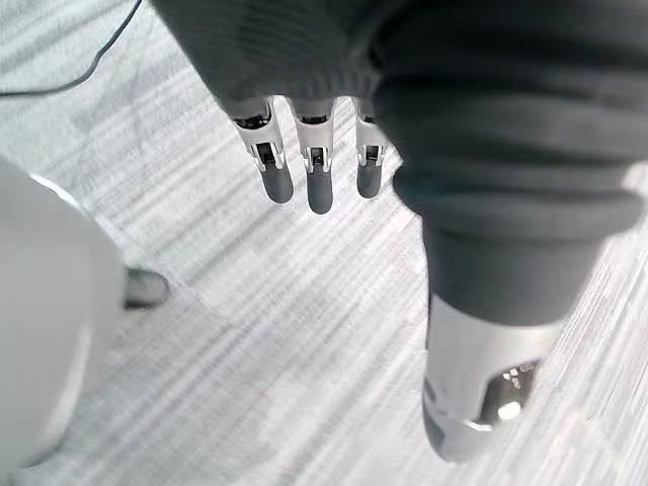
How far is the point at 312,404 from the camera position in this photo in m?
0.588

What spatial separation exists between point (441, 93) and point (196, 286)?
547mm

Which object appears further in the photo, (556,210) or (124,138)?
(124,138)

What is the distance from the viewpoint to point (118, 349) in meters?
0.473

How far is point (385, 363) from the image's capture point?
2.171 ft

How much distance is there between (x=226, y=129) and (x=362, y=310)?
442mm

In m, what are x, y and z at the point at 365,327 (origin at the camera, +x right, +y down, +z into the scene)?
(0.067, 0.161, 0.646)

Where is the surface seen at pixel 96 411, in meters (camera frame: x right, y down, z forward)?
(-0.353, 0.239, 0.455)

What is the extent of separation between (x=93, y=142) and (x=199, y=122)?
0.165 metres

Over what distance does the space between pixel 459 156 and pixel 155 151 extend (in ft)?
1.932

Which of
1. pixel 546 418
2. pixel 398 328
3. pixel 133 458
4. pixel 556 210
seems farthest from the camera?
pixel 546 418

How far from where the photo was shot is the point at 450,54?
0.042m

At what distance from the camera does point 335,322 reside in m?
0.618

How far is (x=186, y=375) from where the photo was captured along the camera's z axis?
508 millimetres

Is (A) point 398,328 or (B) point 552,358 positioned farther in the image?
(B) point 552,358

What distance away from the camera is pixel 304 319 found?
1.945 feet

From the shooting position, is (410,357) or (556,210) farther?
(410,357)

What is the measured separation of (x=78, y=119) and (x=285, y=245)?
378mm

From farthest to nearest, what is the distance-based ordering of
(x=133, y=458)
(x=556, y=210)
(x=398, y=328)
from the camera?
1. (x=398, y=328)
2. (x=133, y=458)
3. (x=556, y=210)

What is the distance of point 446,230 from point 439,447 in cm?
6.0

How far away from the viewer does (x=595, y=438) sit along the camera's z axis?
104.9 cm

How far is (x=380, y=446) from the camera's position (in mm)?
643

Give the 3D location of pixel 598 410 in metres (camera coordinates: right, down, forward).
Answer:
(0.926, 0.557, 1.065)
